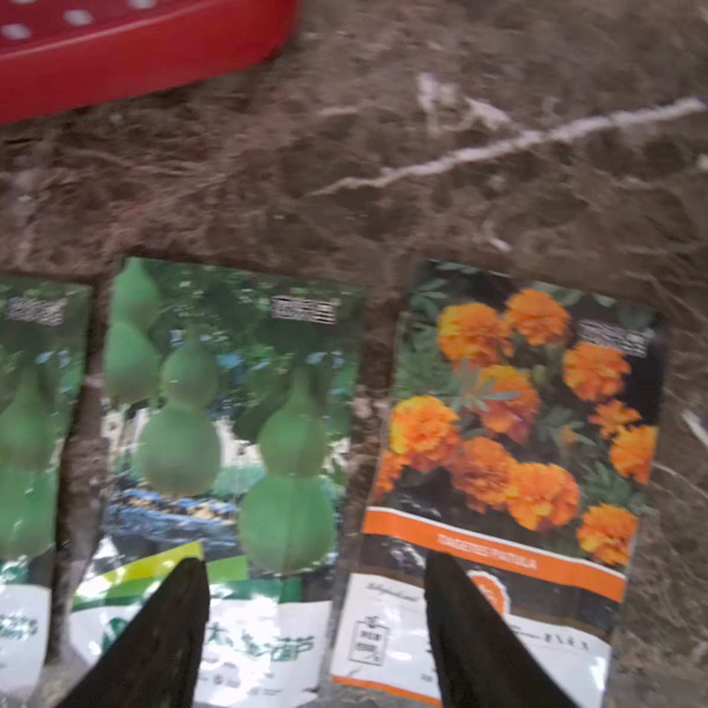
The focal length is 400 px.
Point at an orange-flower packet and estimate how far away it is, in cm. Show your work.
Location: (523, 433)
Edge pixels: (378, 470), (638, 523)
Apparent size = √((638 − 378)² + (523 − 470)²) = 265 px
Actual size ≈ 10.9 cm
Depth = focal length × actual size / apparent size = 400 × 10.9 / 265 = 16.5 cm
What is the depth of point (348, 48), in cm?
18.3
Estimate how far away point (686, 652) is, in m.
0.167
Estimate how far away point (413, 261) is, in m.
0.179
